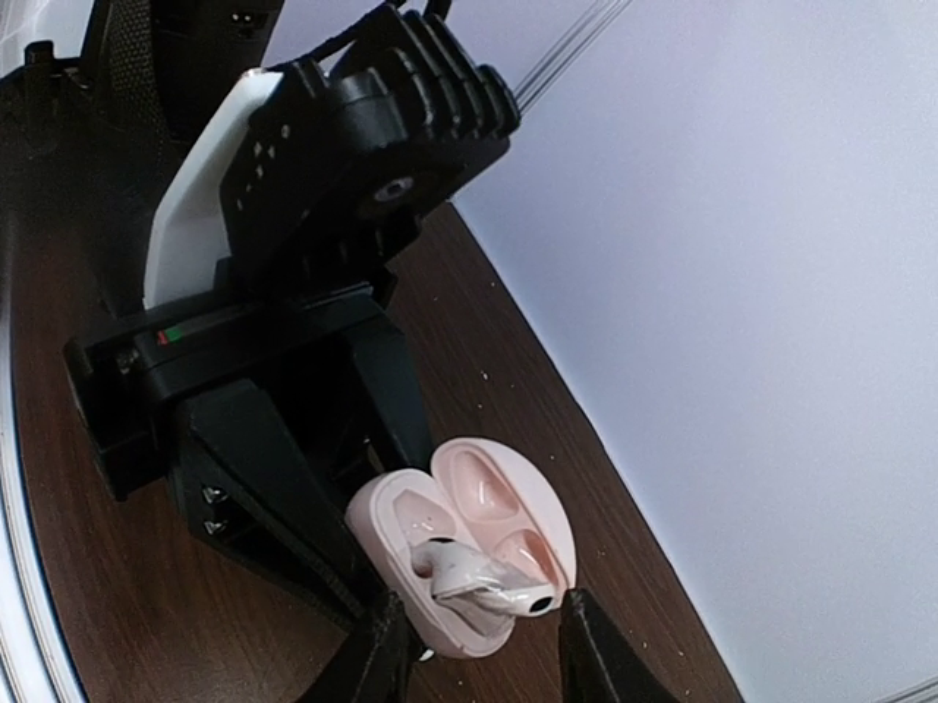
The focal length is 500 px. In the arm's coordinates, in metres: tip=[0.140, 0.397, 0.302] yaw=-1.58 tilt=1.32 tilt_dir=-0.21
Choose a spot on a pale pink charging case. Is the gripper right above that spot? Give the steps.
Pale pink charging case: pixel (487, 498)
Spot straight below the gripper: (484, 614)
Offset right in the image ≈ 0.000 m
Offset up in the image ≈ 0.027 m
Image right, in the arm's axes = (cos(yaw), sin(yaw)) = (cos(-1.58), sin(-1.58)) = (-0.009, -1.000)
Image up, in the arm's axes = (-sin(yaw), cos(yaw)) = (1.000, -0.009)
Move = offset right · image right + offset up · image up = 0.000 · (-0.009, -1.000) + 0.027 · (1.000, -0.009) = (0.027, 0.000) m
Goal = tip + move = (0.140, 0.397) + (0.027, 0.000) = (0.167, 0.397) m
Distance to move = √(0.027² + 0.000²) = 0.027 m
Lined up (within 0.02 m)? 0.027 ≥ 0.02, so no
